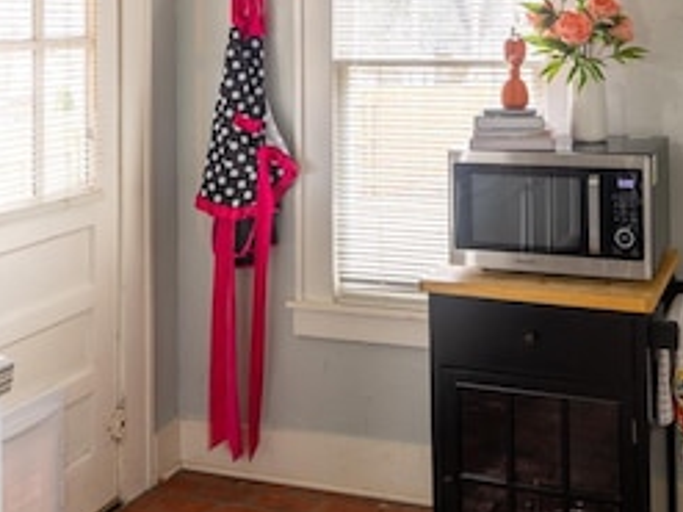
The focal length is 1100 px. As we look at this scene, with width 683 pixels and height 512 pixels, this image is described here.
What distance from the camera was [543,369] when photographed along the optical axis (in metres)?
2.56

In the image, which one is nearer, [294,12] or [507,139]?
[507,139]

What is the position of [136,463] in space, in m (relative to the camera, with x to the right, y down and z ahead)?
(-0.65, 0.67, 3.62)

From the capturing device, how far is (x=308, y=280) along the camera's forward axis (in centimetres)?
357

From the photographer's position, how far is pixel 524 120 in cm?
281

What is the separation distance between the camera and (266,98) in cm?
354

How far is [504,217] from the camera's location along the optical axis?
2.72m

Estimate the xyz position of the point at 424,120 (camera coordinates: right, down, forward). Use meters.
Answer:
(0.26, -0.41, 3.35)

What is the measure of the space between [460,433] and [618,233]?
623 millimetres

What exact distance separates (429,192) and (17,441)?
137cm

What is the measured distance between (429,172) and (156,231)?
93cm

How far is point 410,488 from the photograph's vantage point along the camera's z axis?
349 centimetres

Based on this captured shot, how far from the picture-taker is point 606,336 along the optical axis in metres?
2.48

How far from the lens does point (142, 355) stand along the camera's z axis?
362 cm

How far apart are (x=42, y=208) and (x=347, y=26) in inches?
41.0

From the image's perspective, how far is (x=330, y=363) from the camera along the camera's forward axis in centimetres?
358

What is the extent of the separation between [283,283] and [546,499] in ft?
4.30

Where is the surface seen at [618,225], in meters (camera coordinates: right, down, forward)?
(0.66, -0.07, 2.57)

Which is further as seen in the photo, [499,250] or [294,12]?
[294,12]

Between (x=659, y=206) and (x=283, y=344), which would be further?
(x=283, y=344)

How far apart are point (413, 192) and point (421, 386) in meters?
0.61
